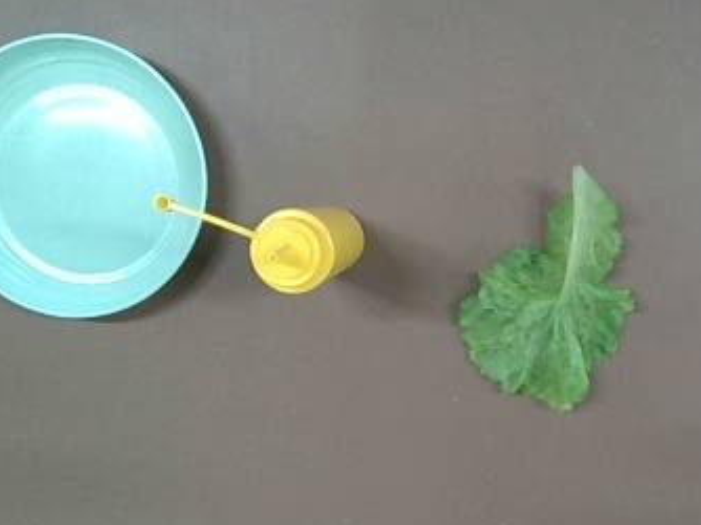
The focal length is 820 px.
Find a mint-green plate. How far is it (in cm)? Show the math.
Pixel: (59, 137)
Edges: (4, 46), (133, 305)
Apparent size = √((133 - 4)² + (305 - 46)²) = 289 px
Physical size ≈ 20.0 cm
Distance from the camera = focal length × physical size / apparent size = 820 × 20.0 / 289 = 56.7 cm
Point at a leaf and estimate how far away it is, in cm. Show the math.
Pixel: (540, 318)
Edges: (494, 379), (620, 238)
Apparent size = √((620 - 494)² + (379 - 238)²) = 189 px
Physical size ≈ 13.8 cm
Distance from the camera = focal length × physical size / apparent size = 820 × 13.8 / 189 = 59.9 cm
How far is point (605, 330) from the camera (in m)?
0.60
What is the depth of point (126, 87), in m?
0.58
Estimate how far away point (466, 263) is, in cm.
59.9
